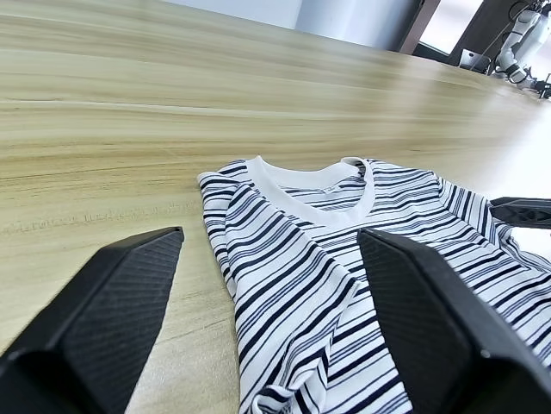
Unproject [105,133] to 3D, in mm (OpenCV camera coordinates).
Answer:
(-165, -86, 250)

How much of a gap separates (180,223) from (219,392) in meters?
0.118

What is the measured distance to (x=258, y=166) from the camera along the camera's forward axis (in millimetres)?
242

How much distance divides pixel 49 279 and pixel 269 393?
0.452 feet

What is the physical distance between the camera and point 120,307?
0.062 meters

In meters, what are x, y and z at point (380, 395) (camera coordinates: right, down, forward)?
(0.058, 0.096, 0.146)

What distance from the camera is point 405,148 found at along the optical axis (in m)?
0.418

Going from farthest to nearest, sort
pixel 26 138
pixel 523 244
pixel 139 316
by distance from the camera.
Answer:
pixel 523 244
pixel 26 138
pixel 139 316

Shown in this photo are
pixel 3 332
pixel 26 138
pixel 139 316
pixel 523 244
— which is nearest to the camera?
pixel 139 316

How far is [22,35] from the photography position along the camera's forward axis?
34.2 centimetres

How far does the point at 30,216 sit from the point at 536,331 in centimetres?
38.9

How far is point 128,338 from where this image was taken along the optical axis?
0.065 metres

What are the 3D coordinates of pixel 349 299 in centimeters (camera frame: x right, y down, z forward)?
(4.8, 5.2, 17.7)

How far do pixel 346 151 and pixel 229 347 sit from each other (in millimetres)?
295

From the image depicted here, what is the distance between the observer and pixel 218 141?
0.966 ft

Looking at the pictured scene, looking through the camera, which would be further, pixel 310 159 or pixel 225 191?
pixel 310 159

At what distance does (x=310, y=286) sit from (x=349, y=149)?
0.249m

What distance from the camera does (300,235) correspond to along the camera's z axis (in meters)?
0.202

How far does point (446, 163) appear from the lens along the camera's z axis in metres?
0.417

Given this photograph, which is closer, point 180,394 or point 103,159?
point 180,394

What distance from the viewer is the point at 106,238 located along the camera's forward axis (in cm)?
17.6

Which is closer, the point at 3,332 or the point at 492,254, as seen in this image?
the point at 3,332

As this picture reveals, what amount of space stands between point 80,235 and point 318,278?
0.163 meters
